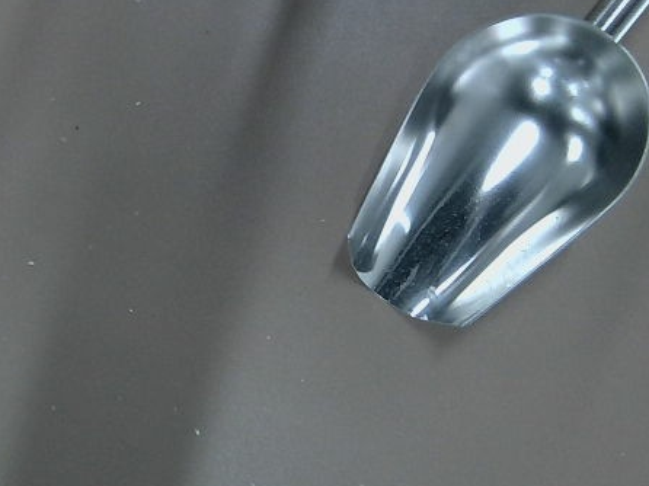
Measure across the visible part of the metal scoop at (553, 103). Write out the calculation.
True size ≈ 9.3 cm
Endpoints: (488, 27), (626, 188)
Apparent size = √((626 - 488)² + (188 - 27)²) = 212 px
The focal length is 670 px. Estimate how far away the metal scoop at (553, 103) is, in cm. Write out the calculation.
Distance from the camera = focal length · true size / apparent size = 670 · 9.3 / 212 = 29.4 cm
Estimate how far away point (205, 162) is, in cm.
33.6
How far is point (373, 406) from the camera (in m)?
0.329
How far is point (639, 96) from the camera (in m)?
0.285
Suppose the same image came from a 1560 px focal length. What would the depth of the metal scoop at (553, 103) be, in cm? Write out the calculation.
Distance from the camera = focal length · true size / apparent size = 1560 · 9.3 / 212 = 68.4 cm
